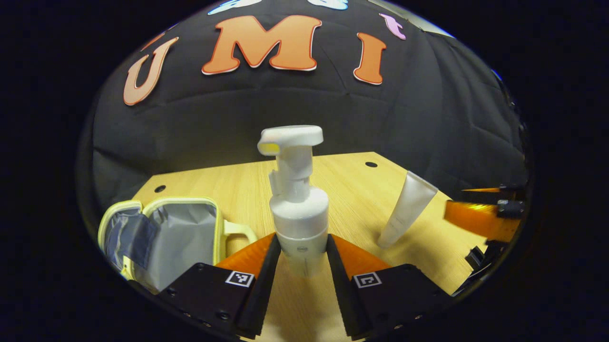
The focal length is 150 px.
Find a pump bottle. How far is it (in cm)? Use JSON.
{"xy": [299, 209], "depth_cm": 10.1}
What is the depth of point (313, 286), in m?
0.183
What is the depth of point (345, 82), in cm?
47.6
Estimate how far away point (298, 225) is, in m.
0.100
